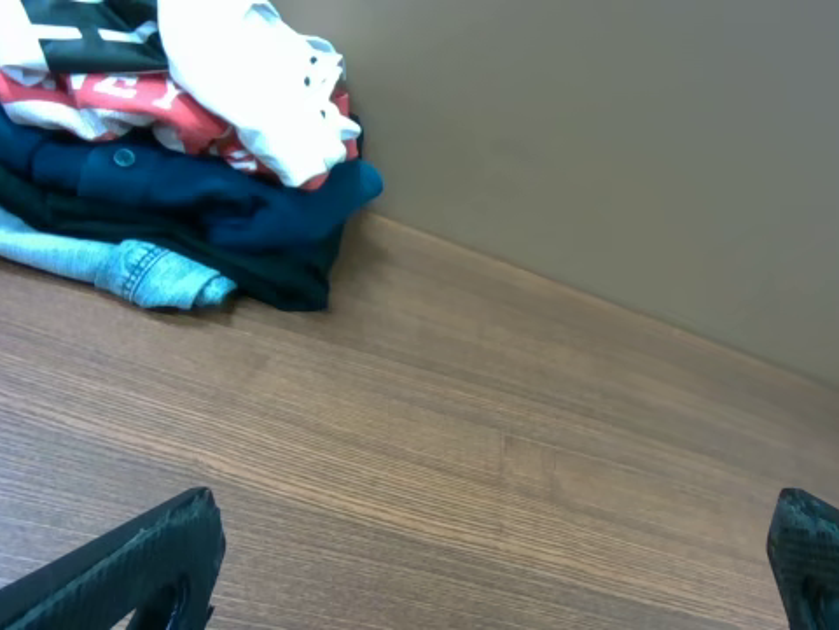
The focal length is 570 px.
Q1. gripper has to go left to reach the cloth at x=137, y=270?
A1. yes

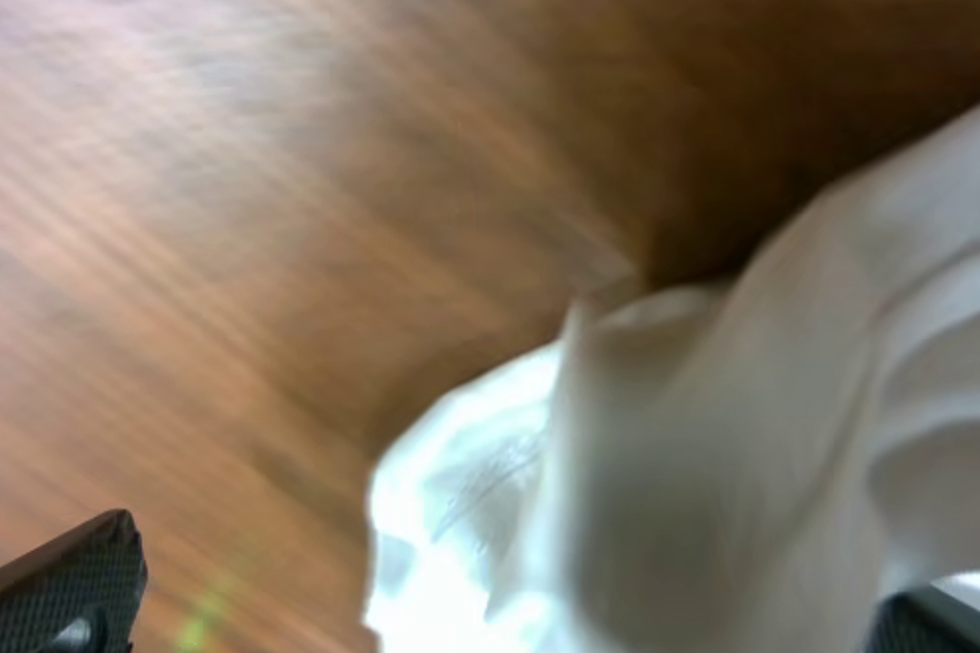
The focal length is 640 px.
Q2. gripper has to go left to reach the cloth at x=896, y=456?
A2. no

